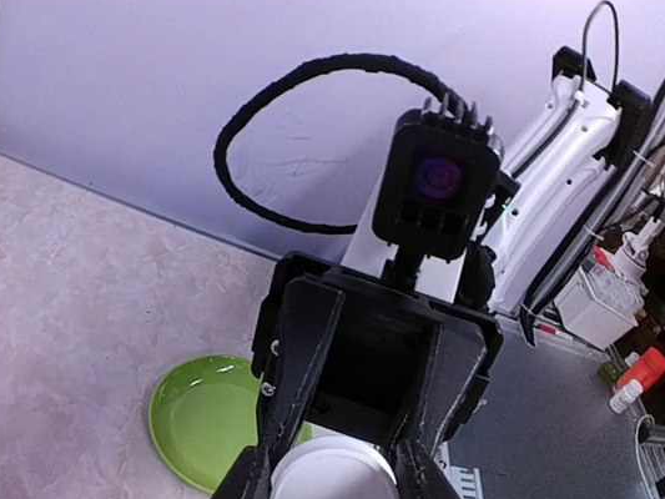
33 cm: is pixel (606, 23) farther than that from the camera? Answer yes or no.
Yes.

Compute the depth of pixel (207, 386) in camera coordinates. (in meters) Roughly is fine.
0.40 m.

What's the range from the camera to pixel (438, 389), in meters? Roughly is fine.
0.13 m.

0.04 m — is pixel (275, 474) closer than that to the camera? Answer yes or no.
No.

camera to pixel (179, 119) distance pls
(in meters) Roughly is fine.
0.59 m.

